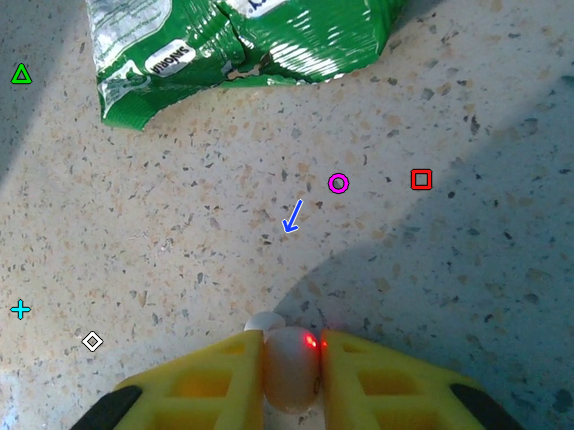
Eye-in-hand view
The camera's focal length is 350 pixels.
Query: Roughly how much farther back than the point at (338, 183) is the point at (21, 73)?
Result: Roughly 0.090 m farther from the camera.
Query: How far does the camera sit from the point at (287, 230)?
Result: 0.104 m, roughly.
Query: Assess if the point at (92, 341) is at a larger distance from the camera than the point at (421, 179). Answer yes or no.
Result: yes
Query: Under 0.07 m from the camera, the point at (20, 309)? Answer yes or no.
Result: no
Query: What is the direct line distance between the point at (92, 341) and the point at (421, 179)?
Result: About 0.139 m apart.
